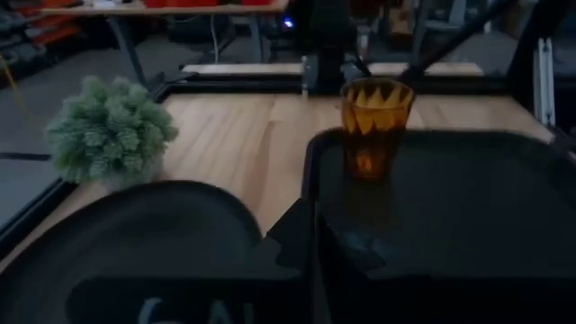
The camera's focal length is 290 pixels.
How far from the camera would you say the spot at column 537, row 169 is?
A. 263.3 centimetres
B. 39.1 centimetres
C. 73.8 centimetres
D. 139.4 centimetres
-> B
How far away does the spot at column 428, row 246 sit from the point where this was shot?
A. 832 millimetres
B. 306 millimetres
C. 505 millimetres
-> B
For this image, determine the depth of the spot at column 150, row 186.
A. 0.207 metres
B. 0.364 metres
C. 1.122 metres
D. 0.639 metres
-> B
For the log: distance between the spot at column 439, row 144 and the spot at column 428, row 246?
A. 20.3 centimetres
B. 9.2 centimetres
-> A
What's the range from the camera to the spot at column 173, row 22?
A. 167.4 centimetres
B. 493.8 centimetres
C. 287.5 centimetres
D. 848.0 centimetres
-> C
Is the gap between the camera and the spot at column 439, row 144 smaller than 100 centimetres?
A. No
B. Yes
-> B
